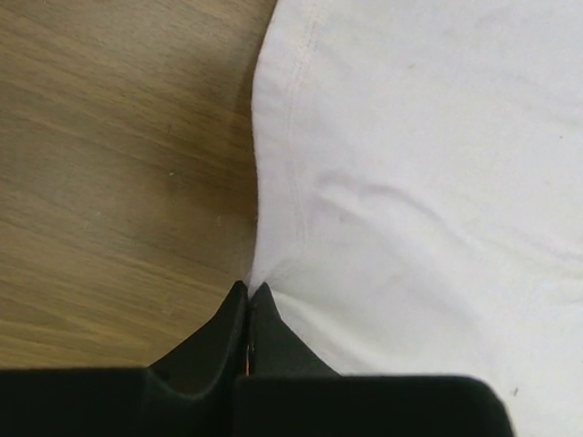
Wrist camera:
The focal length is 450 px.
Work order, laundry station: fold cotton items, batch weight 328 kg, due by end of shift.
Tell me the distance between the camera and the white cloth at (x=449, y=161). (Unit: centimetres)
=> 22 centimeters.
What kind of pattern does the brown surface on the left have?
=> Wood grain
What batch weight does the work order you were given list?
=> 328 kg
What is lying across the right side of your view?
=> A piece of white fabric
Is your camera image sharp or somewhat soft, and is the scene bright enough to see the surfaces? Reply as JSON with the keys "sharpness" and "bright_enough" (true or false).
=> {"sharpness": "somewhat soft", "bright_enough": true}
